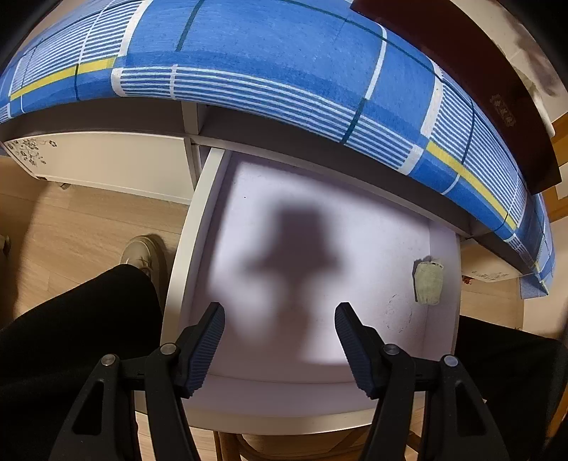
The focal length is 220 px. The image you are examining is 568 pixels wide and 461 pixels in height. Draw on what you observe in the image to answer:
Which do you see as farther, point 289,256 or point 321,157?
point 289,256

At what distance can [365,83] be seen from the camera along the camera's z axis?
7.3 cm

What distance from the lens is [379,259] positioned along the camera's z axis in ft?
1.062

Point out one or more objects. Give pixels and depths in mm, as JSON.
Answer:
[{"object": "small grey-green folded cloth", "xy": [429, 284], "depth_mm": 305}, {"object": "open white drawer", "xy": [185, 248], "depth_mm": 194}]

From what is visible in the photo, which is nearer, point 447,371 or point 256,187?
point 447,371

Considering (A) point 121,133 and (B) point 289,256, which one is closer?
(A) point 121,133

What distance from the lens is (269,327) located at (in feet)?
0.863

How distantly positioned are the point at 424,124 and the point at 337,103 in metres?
0.049

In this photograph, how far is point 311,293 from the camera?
285mm

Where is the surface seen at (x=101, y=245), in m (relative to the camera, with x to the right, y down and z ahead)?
(-0.383, -0.004, 0.350)

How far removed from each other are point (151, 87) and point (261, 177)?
23.1cm

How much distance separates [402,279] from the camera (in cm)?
32.9

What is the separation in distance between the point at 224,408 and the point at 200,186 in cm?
22.4

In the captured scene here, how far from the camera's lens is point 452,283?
0.294 m

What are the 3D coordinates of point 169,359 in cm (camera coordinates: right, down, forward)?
(-4.0, 4.1, 6.5)

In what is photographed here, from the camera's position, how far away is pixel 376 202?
34.3cm

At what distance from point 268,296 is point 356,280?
0.134 meters

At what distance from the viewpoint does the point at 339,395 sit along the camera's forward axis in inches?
8.93
